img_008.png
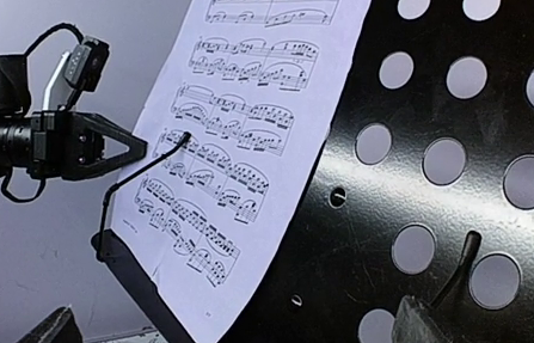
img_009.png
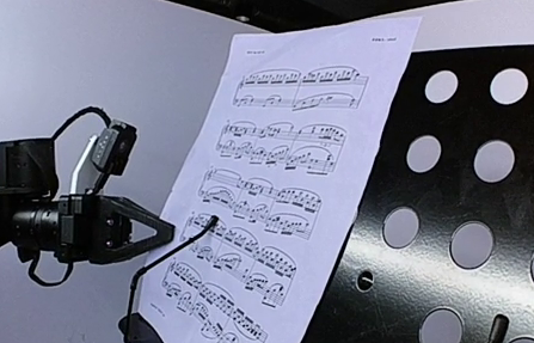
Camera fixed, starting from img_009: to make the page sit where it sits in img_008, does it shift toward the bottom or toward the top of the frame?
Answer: toward the top
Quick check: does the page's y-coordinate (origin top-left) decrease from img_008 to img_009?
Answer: no
